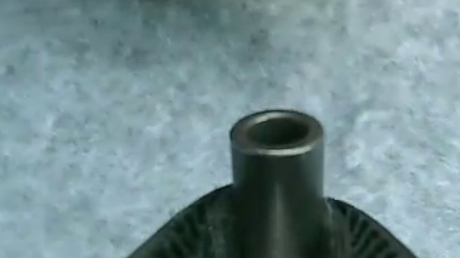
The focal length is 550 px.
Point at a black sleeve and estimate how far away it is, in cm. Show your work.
Location: (274, 199)
Edges: (232, 205), (326, 200)
Apparent span = sqrt((326 - 232)**2 + (205 - 200)**2) = 94 px
Actual span ~ 1.9 cm
Distance from the camera = focal length * actual span / apparent span = 550 * 1.9 / 94 = 11.1 cm
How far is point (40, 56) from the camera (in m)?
0.18
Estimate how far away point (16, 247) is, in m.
0.17
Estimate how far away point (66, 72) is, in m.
0.18
